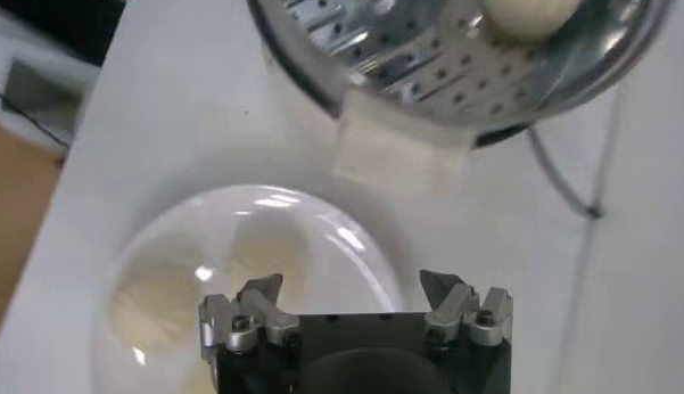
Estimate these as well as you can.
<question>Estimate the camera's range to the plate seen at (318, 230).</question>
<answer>0.402 m</answer>
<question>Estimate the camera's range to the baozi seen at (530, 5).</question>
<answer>0.269 m</answer>
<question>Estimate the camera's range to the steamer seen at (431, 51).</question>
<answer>0.295 m</answer>
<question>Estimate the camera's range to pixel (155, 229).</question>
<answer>0.369 m</answer>
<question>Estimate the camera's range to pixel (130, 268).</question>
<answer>0.365 m</answer>
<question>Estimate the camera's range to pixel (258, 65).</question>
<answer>0.424 m</answer>
